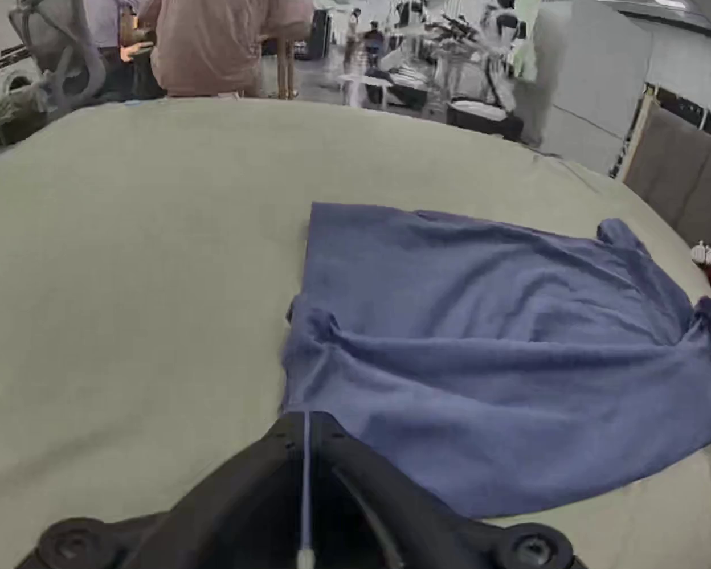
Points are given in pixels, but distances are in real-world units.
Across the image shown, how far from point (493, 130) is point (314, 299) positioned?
9.613ft

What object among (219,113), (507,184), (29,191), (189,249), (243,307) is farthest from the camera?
(219,113)

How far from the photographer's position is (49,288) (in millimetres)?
200

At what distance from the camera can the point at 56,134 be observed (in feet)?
1.672

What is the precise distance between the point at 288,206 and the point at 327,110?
1.765 ft

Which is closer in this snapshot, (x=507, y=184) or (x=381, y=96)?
(x=507, y=184)

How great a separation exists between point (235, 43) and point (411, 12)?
2733 millimetres

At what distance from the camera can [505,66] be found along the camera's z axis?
2.285 metres

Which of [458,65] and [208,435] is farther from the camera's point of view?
[458,65]

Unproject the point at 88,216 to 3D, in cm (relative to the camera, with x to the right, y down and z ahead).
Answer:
(-30.8, -8.1, 28.5)

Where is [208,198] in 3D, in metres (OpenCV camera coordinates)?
(-0.170, -0.102, 0.345)

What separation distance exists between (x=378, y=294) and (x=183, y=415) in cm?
17.2

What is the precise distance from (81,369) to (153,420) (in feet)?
0.232

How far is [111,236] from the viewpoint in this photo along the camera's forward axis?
267 millimetres

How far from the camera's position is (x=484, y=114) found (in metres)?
2.456

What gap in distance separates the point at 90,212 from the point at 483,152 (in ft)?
2.566

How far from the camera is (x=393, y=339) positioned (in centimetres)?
20.9

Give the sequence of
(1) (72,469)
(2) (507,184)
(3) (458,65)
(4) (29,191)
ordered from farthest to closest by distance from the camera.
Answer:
(3) (458,65), (2) (507,184), (4) (29,191), (1) (72,469)

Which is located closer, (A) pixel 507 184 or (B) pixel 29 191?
(B) pixel 29 191

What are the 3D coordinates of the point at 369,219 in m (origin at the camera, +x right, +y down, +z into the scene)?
(0.015, -0.066, 0.329)

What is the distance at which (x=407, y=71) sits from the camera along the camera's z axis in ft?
10.466

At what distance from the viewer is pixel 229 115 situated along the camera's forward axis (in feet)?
2.058

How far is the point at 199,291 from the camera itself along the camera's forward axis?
23.7 centimetres
